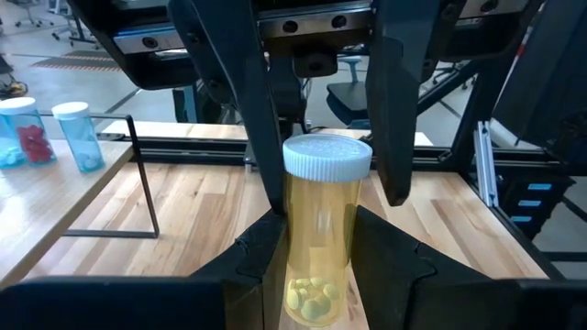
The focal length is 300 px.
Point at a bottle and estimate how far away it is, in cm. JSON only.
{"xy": [71, 111], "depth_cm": 25.4}
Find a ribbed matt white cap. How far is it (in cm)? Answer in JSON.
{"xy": [325, 157], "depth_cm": 8.2}
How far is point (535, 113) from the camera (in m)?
2.265
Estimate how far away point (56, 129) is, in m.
0.316
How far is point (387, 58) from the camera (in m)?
0.102
